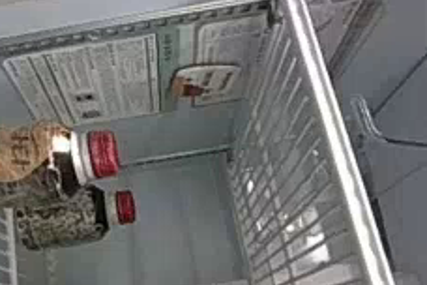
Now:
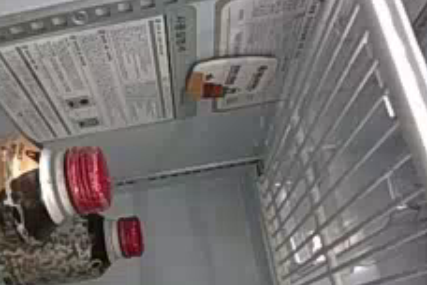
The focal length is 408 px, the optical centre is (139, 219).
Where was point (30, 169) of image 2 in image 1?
[66, 144]
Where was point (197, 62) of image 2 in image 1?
[179, 68]
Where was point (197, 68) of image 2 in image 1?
[179, 73]
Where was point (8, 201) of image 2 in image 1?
[51, 166]
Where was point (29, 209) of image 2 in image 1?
[65, 172]
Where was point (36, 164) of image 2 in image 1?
[69, 140]
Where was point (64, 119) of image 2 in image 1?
[71, 110]
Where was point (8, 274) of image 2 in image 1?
[26, 236]
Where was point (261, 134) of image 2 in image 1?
[230, 126]
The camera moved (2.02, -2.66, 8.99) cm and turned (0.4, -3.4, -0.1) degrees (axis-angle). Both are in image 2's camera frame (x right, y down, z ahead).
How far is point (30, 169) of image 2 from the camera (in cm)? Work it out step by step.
Same point in image 1: (66, 144)
Lens distortion: small
Corrected for the turn = (66, 144) rotated by (-0.4, 3.4, 0.1) degrees = (91, 147)
Parallax in x = 91 − 30 = 61 px
Pixels from centre = 91 − 139 = -48 px
Depth = (focal length × move right − pixels from centre × move ahead) / parallax = (408 × 2.02 − (-48) × 8.99) / 61 = (824.16 − (-431.52)) / 61 = 1255.68 / 61 = 20.6 cm
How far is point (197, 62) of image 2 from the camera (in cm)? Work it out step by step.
Same point in image 1: (179, 68)
Lens distortion: small
Corrected for the turn = (179, 68) rotated by (-0.4, 3.4, 0.1) degrees = (204, 70)
Parallax in y = 70 − 62 = 8 px, too small to triangulate
Depth ≈ 31.2 cm
